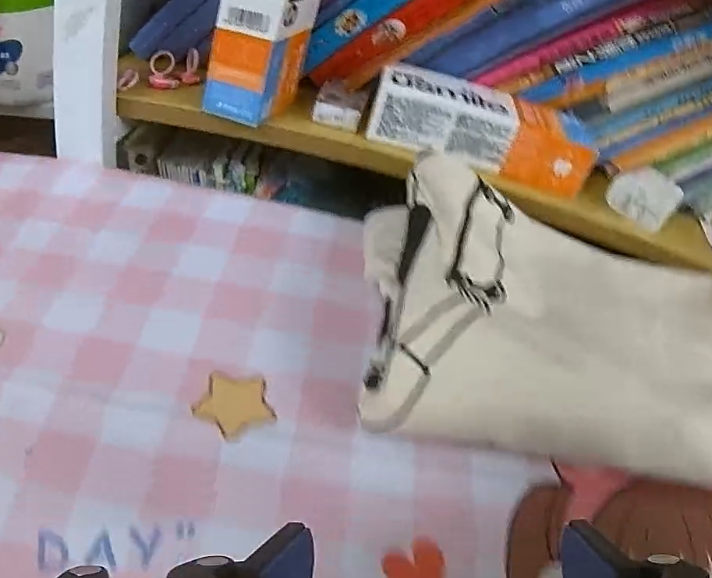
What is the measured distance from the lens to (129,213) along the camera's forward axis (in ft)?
1.067

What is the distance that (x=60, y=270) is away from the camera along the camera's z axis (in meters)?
0.279

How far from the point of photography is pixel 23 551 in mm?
170

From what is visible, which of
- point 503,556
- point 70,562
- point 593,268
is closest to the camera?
point 70,562

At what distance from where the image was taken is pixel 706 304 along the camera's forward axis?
0.312 meters

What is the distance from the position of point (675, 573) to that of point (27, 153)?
0.453m

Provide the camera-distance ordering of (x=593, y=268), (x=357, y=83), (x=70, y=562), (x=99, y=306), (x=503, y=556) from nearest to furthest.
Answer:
(x=70, y=562) → (x=503, y=556) → (x=99, y=306) → (x=593, y=268) → (x=357, y=83)

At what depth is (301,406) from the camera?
24.4 centimetres

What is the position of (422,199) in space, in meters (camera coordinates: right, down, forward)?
(0.034, -0.047, 0.303)

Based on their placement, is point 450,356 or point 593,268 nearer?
point 450,356

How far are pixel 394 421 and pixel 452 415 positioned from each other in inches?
0.91

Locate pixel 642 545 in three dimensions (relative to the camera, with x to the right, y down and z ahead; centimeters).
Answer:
(12.8, 11.3, 21.9)

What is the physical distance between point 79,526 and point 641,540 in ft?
0.778

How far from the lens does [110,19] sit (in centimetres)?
30.5

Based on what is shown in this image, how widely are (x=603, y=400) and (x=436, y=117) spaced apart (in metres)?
0.203

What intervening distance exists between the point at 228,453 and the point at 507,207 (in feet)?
0.655

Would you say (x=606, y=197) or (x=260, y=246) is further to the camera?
(x=606, y=197)

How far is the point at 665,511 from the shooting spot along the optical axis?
23.5 cm

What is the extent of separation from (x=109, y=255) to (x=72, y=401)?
0.097 m

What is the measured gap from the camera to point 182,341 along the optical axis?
0.851 ft

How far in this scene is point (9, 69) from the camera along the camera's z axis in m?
0.379

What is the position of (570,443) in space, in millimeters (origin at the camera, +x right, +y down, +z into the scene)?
(91, 65, 228)

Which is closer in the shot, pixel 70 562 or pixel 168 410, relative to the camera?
pixel 70 562
